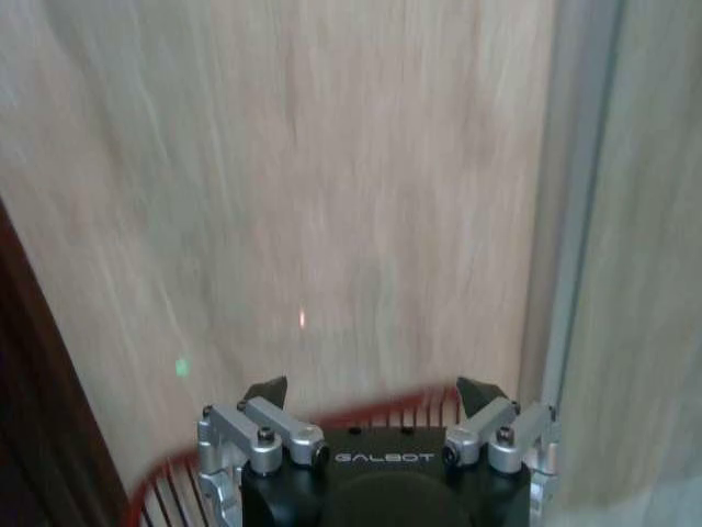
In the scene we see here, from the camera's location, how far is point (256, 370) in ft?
1.21

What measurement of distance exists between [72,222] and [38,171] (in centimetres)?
3.5

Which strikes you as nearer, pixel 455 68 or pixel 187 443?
pixel 455 68

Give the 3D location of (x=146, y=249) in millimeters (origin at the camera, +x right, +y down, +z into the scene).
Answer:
(-181, -13, 308)

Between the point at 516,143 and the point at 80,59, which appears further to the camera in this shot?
the point at 516,143

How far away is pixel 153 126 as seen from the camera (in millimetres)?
277

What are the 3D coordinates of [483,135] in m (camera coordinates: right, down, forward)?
(0.118, -0.092, 0.326)

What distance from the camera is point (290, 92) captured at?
28.6 cm

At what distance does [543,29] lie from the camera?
0.986 ft

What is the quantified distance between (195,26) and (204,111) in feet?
0.15

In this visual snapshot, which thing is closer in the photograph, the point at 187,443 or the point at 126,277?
the point at 126,277

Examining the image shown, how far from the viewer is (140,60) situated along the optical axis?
261 mm

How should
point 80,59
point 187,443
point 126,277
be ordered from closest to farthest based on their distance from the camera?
1. point 80,59
2. point 126,277
3. point 187,443

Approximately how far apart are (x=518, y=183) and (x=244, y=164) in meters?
0.26

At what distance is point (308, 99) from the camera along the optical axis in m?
0.29

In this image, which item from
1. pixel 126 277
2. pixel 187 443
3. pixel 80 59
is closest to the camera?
pixel 80 59

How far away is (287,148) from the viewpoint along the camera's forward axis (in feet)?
0.99

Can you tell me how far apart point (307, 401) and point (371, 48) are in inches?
10.77

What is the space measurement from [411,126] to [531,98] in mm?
111

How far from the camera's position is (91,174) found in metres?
0.28

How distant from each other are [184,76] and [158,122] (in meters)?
0.04

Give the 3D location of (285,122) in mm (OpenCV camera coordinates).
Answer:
(-57, -90, 293)

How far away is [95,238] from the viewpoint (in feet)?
0.98
